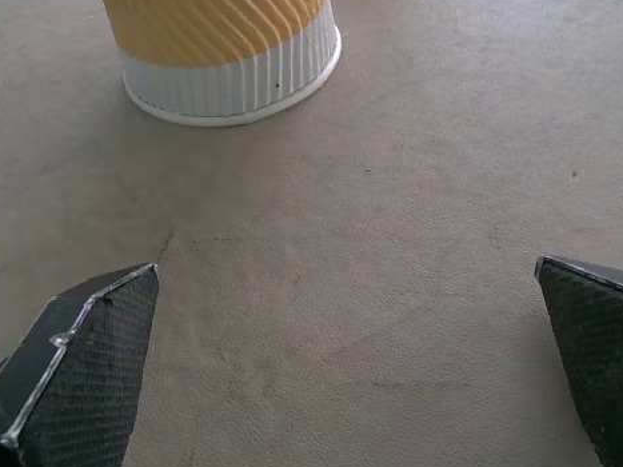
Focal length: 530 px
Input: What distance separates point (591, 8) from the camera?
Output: about 0.172 meters
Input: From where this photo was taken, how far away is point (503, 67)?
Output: about 0.157 meters
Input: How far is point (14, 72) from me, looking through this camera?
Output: about 0.178 meters
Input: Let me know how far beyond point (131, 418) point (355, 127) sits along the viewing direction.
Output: about 0.064 meters
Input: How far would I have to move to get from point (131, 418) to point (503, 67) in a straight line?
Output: about 0.138 meters
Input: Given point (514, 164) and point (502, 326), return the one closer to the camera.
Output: point (502, 326)
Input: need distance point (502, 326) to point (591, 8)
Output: about 0.126 meters
